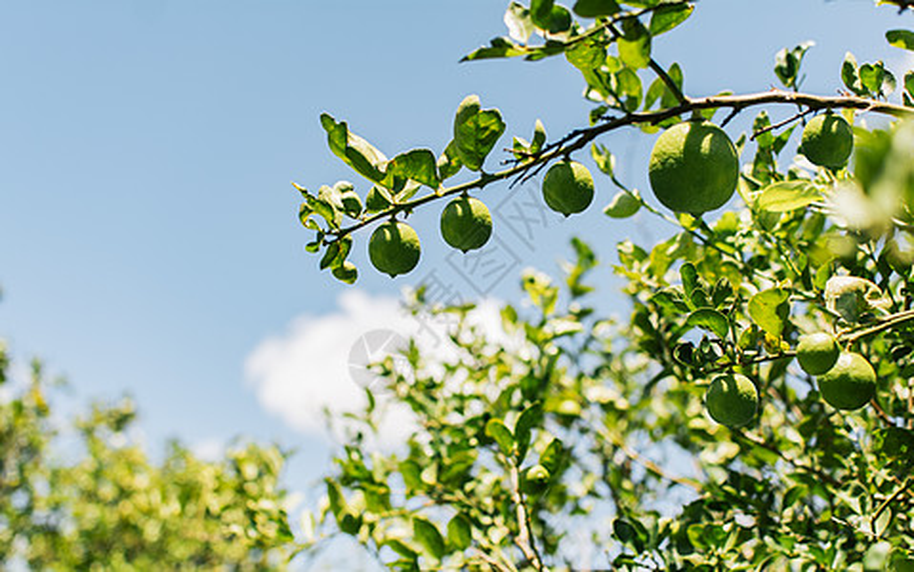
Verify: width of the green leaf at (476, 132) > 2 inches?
no
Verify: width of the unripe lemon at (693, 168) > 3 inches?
no
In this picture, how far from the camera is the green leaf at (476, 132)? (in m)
0.61 meters
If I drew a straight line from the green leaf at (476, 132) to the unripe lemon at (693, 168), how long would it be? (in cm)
15 centimeters
